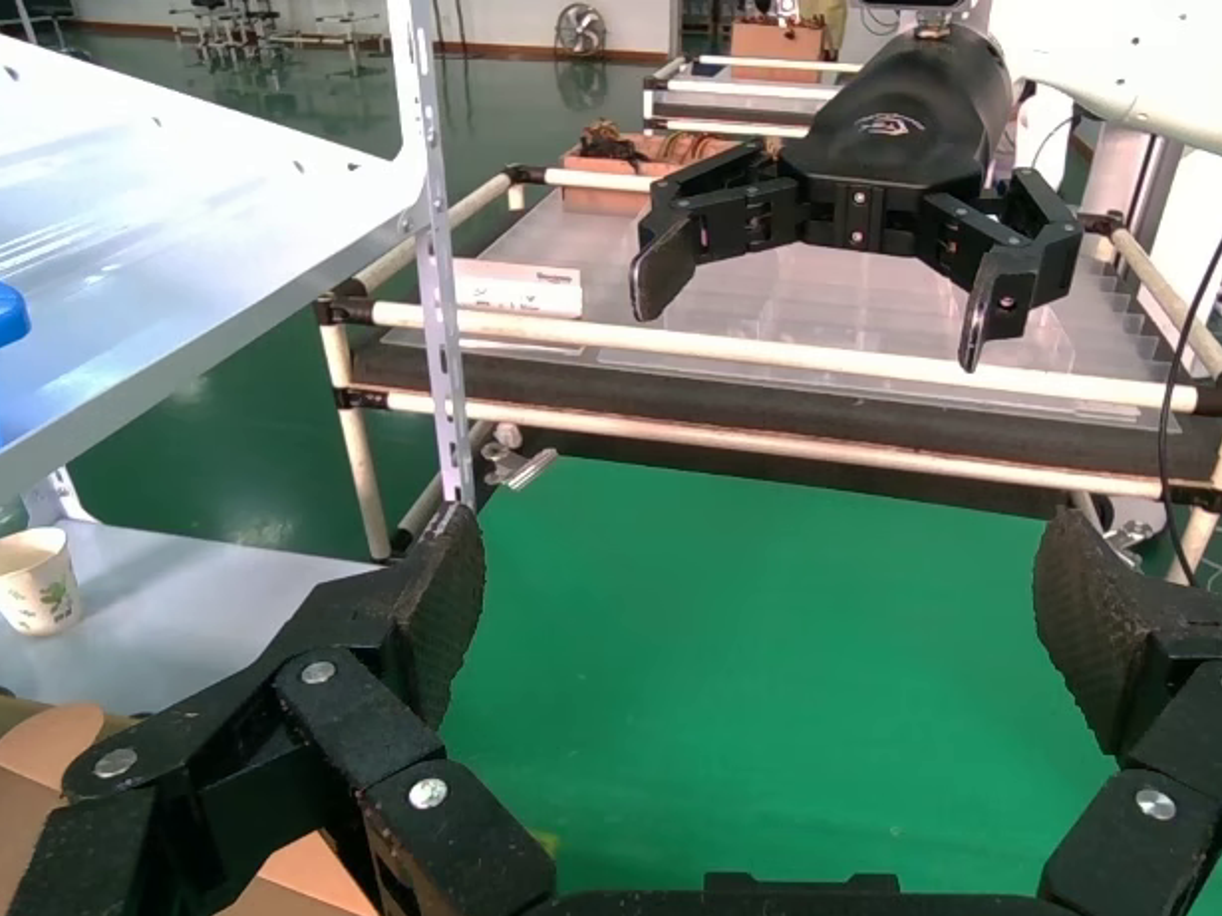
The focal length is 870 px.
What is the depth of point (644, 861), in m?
0.495
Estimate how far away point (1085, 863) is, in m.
0.077
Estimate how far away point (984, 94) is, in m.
0.342
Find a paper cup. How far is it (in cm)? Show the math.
Pixel: (22, 565)
Opposite edges: (11, 536), (36, 634)
Size in the image = sqrt((36 - 11)**2 + (634 - 536)**2) = 101 px
Actual size ~ 9.1 cm
Distance from the camera = focal length * actual size / size in the image = 870 * 9.1 / 101 = 78.4 cm
